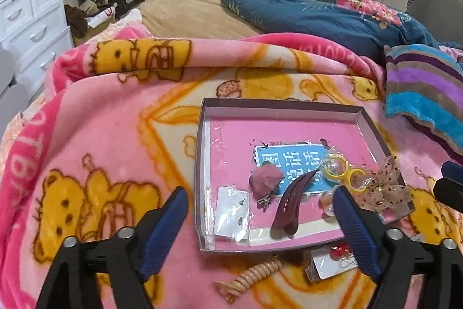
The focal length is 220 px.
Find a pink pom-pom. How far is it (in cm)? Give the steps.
Location: (266, 177)
Endpoints: (252, 191), (277, 167)
Apparent size = √((277 − 252)² + (191 − 167)²) = 35 px
Actual size ≈ 4.4 cm
Distance from the camera = focal length × actual size / apparent size = 220 × 4.4 / 35 = 27.7 cm
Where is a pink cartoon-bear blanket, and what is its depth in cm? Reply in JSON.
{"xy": [111, 143], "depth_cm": 27.7}
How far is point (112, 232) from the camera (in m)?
0.198
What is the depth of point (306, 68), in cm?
48.1
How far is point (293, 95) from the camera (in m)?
0.440
